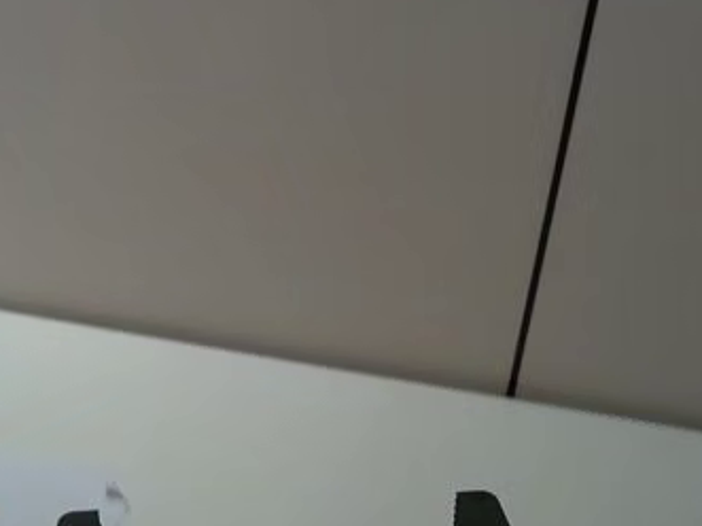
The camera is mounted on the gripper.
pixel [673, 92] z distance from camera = 14.7 inches
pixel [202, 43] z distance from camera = 16.0 inches
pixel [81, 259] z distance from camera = 19.0 inches
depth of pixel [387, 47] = 15.3 inches
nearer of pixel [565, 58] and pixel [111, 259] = pixel [565, 58]
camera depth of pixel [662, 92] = 14.7 inches
